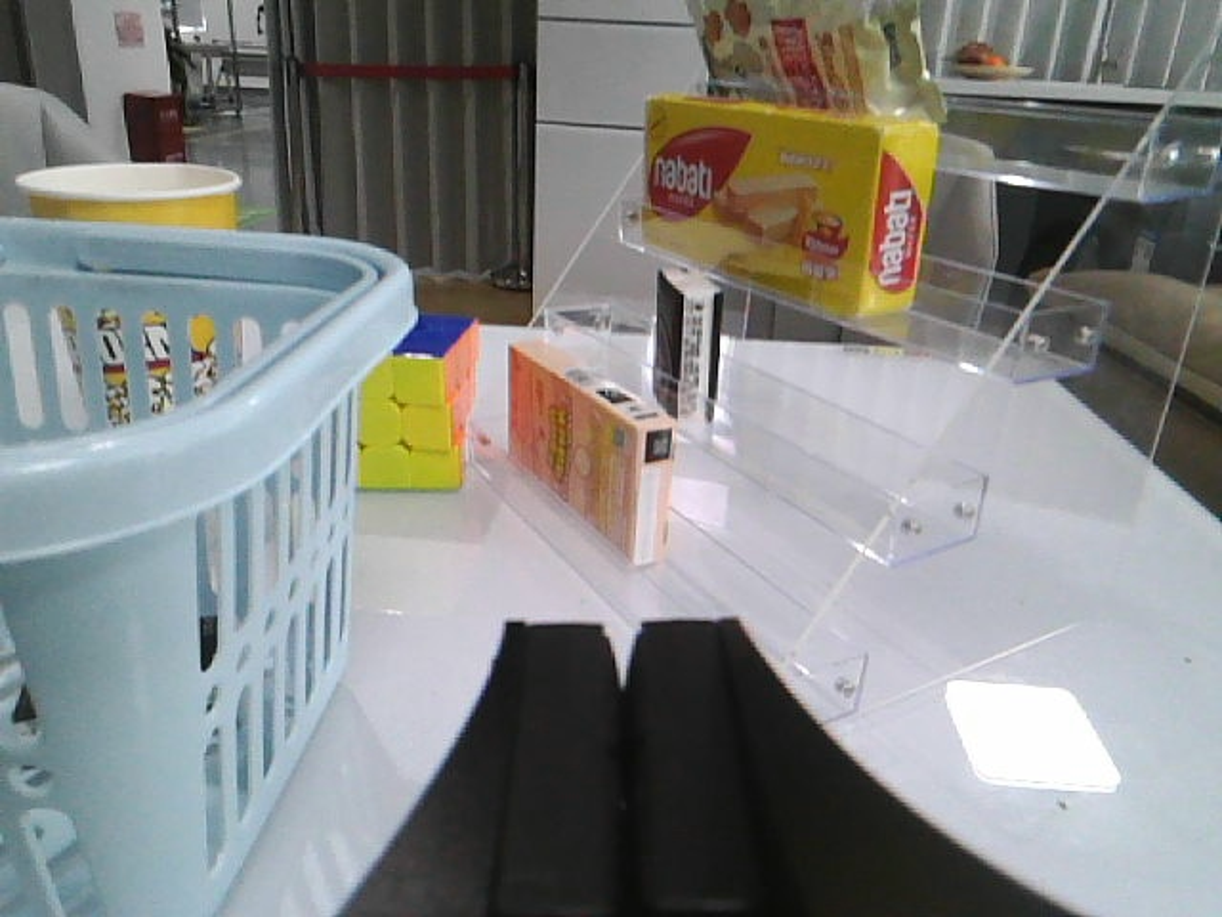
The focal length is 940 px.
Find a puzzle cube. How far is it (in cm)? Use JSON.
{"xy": [421, 400], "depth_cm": 55.4}
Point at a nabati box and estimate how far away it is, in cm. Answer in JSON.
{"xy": [793, 203], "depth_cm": 47.7}
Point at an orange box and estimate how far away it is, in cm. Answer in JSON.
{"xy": [592, 447], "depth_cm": 51.5}
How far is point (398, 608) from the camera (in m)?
0.469
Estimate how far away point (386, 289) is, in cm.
32.1
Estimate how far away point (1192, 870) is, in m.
0.341
